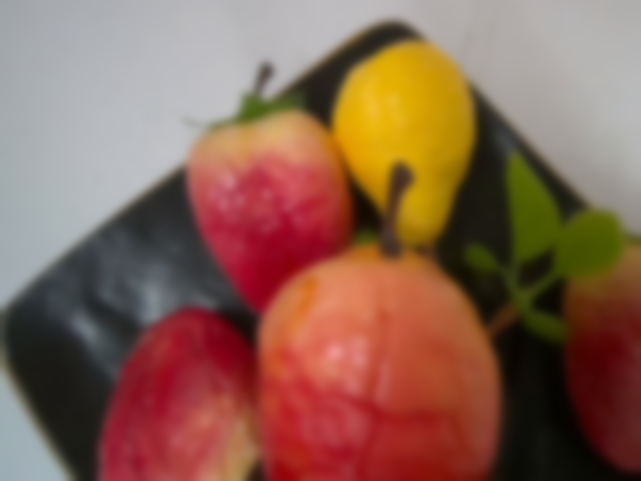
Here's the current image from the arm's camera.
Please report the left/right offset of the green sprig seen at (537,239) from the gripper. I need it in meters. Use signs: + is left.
-0.051

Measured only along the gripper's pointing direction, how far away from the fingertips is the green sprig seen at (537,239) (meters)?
0.040

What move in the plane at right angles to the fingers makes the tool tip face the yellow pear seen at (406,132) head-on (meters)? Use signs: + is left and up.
(-0.012, +0.058)

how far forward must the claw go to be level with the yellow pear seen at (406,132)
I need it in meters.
0.059

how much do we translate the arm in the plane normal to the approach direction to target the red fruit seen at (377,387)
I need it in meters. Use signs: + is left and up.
(-0.002, +0.038)

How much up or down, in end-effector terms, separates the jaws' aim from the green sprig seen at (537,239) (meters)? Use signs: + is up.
+0.032

